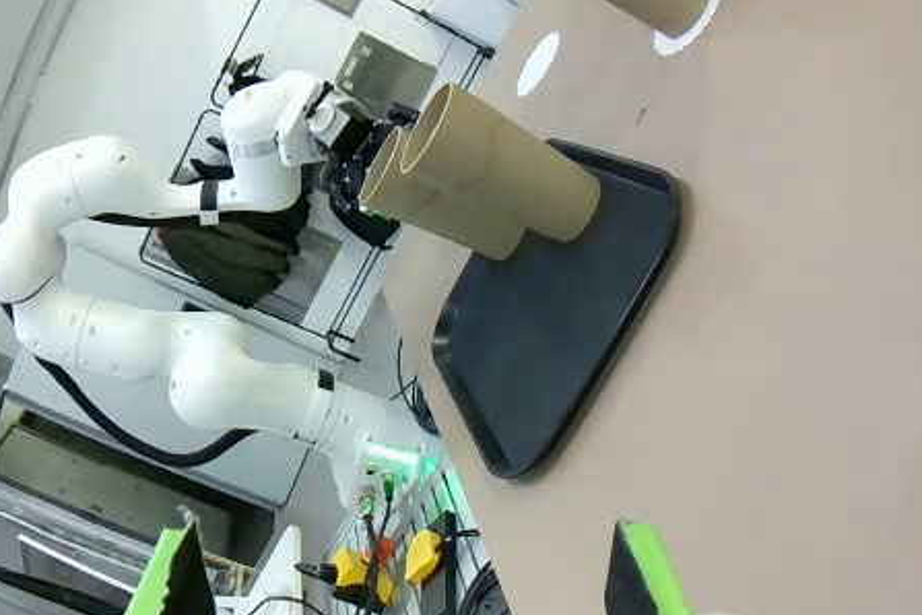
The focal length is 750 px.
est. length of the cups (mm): 171
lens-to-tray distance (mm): 616
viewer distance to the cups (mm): 585
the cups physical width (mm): 74
